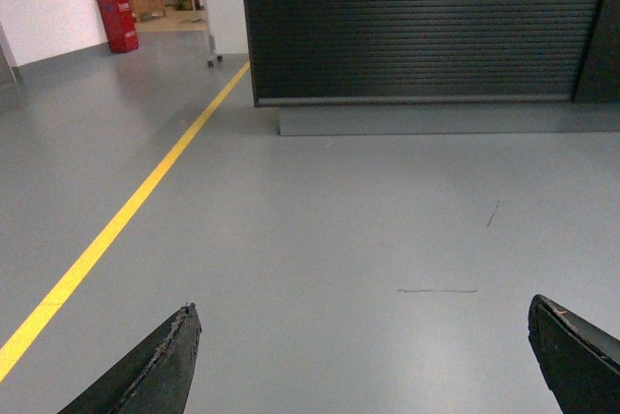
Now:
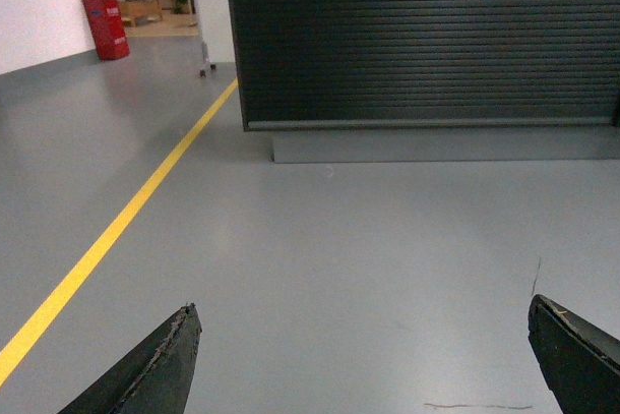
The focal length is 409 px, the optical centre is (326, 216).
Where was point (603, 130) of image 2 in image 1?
[562, 106]
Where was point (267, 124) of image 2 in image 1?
[276, 100]
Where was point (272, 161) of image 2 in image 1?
[279, 134]
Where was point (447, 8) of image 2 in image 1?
[428, 0]
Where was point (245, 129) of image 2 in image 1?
[256, 105]
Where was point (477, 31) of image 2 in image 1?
[453, 19]
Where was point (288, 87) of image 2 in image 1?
[293, 68]
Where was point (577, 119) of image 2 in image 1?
[541, 96]
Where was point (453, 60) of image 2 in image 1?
[434, 45]
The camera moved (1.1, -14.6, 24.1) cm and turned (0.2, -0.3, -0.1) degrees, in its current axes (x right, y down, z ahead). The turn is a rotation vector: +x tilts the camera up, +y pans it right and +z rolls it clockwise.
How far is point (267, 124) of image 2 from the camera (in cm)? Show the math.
Match in image 1: (276, 100)
Lens distortion: small
With the camera's turn undone = (276, 100) rotated by (-0.2, 0.3, 0.1) degrees = (278, 102)
Disparity in y = 102 - 124 = -22 px
Pixels from centre = 102 - 216 = -114 px
Depth = (focal length × move down - pixels from centre × move ahead) / disparity = (409 × (-14.6) - (-114) × 24.1) / (-22) = (-5971.4 - (-2747.4)) / (-22) = -3224 / (-22) = 146.5 cm
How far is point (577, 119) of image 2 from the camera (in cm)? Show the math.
Match in image 1: (541, 96)
Lens distortion: small
With the camera's turn undone = (541, 96) rotated by (-0.2, 0.3, 0.1) degrees = (544, 98)
Disparity in x = 544 - 577 = -33 px
Pixels from centre = 544 - 326 = 218 px
Depth = (focal length × move right - pixels from centre × move ahead) / disparity = (409 × 1.1 - 218 × 24.1) / (-33) = (449.9 - 5253.8) / (-33) = -4803.9 / (-33) = 145.6 cm
